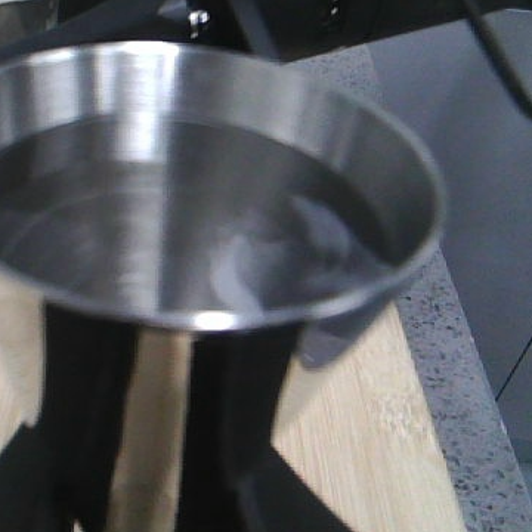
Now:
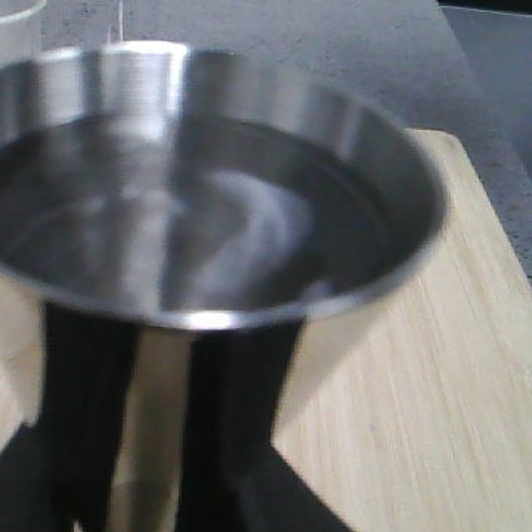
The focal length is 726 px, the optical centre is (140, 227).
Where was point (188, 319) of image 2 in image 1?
moved
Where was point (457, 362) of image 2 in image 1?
[318, 403]
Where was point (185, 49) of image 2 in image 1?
moved
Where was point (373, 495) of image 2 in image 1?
out of view
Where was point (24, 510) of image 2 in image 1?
on the gripper
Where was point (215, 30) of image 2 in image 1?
hidden
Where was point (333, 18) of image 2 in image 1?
hidden
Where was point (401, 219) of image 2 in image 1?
on the gripper
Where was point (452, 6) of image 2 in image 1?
out of view
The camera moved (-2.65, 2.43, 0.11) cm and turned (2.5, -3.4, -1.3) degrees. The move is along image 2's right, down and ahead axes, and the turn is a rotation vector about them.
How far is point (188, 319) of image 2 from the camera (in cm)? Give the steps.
Same point in image 1: it moved, so can't triangulate
Depth by eye ~ 5.5 cm
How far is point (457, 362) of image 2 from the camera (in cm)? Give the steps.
Same point in image 1: (318, 403)
Lens distortion: small
With the camera's turn undone = (318, 403) rotated by (-2.5, 3.4, 1.3) degrees = (362, 445)
Shift in x = 362 - 457 = -95 px
Pixels from centre = 362 - 140 = 222 px
Depth = (focal length * move right - pixels from centre * move ahead) / shift = (726 * (-2.65) - 222 * 0.11) / (-95) = (-1923.9 - 24.42) / (-95) = -1948.32 / (-95) = 20.5 cm
